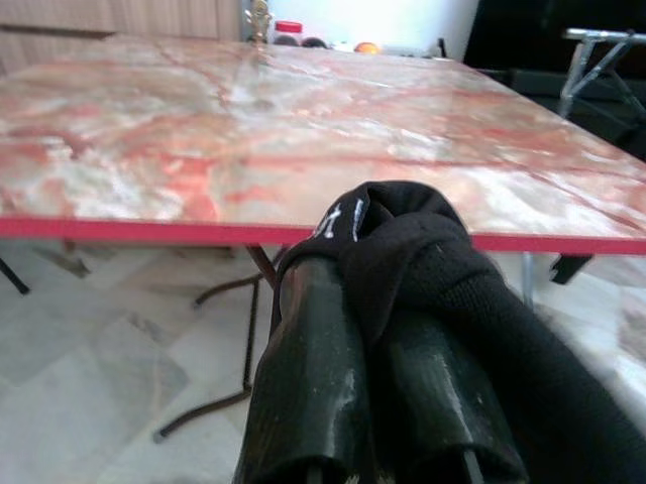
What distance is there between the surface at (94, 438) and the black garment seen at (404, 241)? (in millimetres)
About 1041mm.

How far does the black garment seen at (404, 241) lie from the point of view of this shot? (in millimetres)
About 69mm.

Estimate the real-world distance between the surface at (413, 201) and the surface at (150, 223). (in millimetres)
About 254mm.

